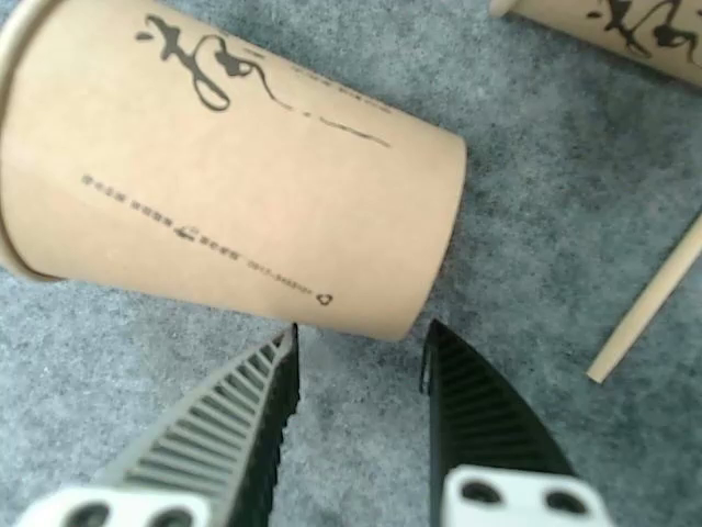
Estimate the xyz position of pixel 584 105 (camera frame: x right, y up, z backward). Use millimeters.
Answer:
(70, 47, -148)

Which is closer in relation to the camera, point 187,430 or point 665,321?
point 187,430

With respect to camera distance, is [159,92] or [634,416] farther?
[634,416]

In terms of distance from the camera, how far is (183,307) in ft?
0.519

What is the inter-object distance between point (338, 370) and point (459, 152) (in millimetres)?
79

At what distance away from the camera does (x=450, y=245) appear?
151mm

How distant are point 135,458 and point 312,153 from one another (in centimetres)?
6.2

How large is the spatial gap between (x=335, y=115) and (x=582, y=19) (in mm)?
63

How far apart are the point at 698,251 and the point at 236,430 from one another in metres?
0.135

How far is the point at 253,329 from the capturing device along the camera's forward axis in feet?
0.512

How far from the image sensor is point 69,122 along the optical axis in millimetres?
88

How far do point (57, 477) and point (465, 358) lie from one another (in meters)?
0.137

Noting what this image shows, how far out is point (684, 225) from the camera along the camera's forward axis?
5.73 inches

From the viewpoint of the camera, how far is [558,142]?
0.486 feet

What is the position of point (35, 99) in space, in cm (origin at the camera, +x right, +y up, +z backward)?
(-5.5, 2.9, -8.7)

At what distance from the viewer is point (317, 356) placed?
15.4 centimetres

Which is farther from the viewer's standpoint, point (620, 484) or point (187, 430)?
point (620, 484)

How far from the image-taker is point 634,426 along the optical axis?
5.78 inches

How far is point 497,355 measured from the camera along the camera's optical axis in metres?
0.150

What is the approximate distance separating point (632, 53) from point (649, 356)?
0.085 meters

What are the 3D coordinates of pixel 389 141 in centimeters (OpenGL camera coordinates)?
(0.8, 2.5, -10.1)
